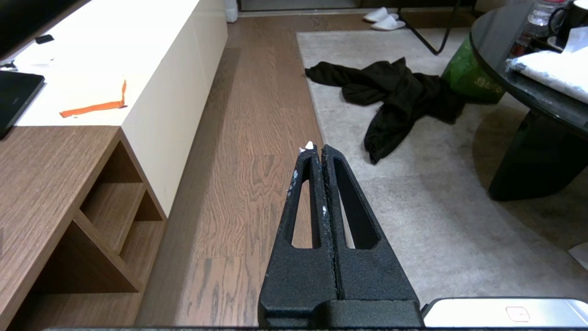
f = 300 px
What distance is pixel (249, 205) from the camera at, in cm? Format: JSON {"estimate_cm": 91.2}
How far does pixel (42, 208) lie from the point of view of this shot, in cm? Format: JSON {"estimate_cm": 40.0}
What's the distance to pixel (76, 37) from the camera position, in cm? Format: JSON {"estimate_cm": 72.1}
